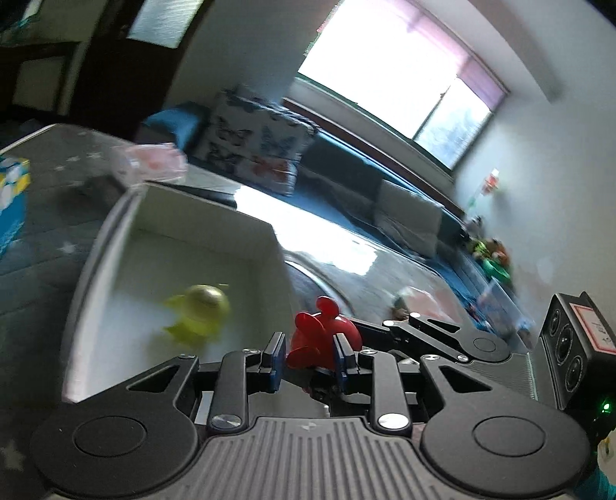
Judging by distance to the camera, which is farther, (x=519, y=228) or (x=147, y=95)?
(x=519, y=228)

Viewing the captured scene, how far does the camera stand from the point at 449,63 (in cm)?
211.6

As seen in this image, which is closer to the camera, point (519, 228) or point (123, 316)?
point (123, 316)

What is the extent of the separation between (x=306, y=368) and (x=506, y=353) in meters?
0.142

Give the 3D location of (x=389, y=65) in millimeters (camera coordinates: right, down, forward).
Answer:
(774, -1991, 2176)

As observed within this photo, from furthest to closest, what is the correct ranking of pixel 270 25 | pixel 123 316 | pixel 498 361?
pixel 270 25, pixel 123 316, pixel 498 361

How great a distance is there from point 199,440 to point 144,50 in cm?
244.7

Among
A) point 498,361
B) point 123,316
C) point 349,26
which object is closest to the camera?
point 498,361

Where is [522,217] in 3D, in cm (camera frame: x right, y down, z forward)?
(184.0, -47.0, 194.0)

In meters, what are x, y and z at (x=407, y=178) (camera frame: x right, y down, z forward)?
(0.869, -0.828, 2.351)

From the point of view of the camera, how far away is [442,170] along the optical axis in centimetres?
275.5

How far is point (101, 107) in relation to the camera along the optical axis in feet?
4.955

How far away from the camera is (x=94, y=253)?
7.42 inches

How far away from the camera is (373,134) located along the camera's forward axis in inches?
95.87

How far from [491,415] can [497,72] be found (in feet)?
11.647

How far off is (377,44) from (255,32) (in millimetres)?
1334

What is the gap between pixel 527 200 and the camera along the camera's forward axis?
1917mm

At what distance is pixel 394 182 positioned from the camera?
6.793 ft

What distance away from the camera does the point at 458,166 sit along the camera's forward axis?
110.61 inches

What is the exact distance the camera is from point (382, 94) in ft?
7.732

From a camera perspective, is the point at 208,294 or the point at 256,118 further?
the point at 256,118

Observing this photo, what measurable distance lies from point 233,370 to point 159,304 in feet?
0.744

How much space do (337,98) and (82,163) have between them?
94.84 inches
